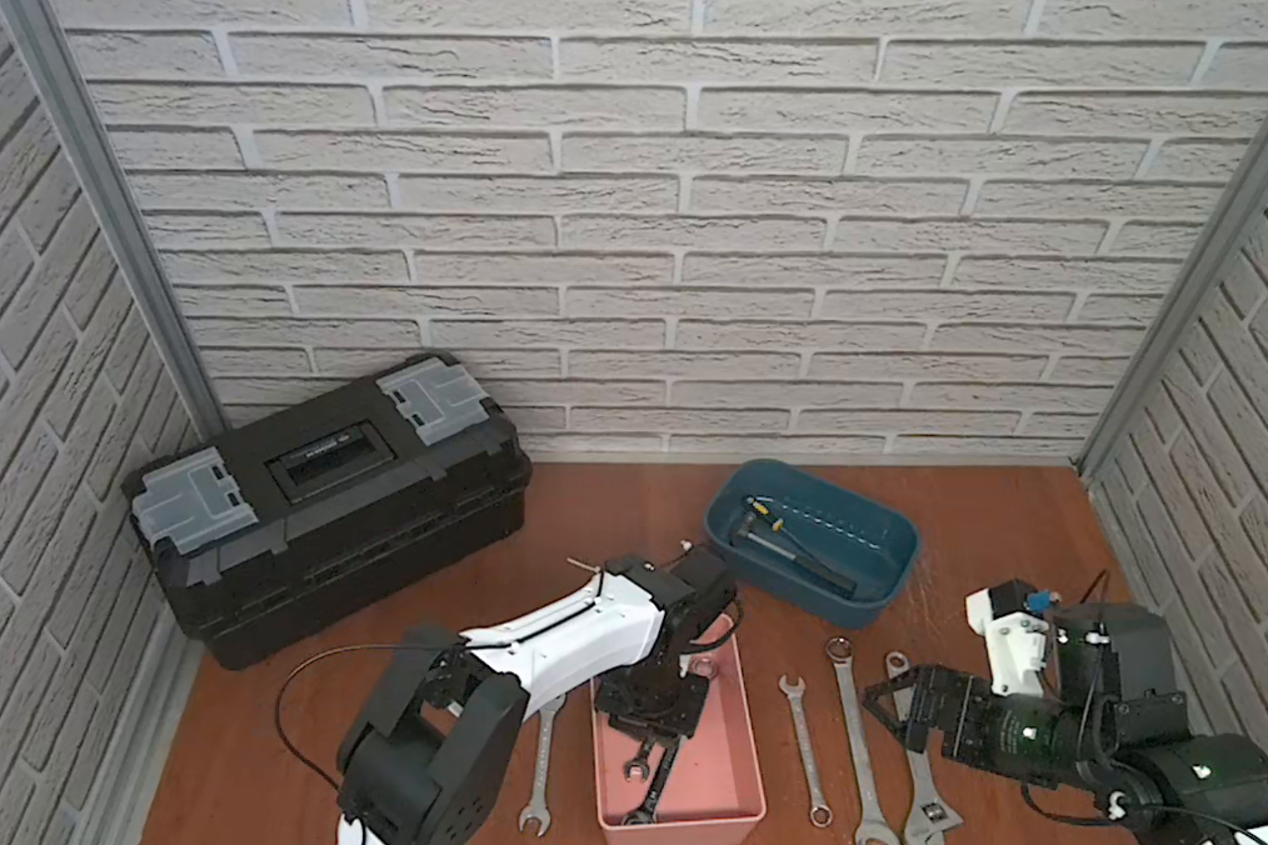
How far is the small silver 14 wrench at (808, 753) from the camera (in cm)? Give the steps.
Opposite edges: (792, 680), (824, 826)
Physical size ~ 15.9 cm
Apparent size = sqrt((824 - 792)**2 + (826 - 680)**2) = 149 px
Focal length ~ 910 px
Depth = focal length * physical size / apparent size = 910 * 15.9 / 149 = 97.1 cm
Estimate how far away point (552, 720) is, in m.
0.979
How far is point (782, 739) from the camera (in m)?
0.976
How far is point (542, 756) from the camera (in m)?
0.955
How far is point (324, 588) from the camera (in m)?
0.969
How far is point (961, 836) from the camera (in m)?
0.902
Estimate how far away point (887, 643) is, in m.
1.051
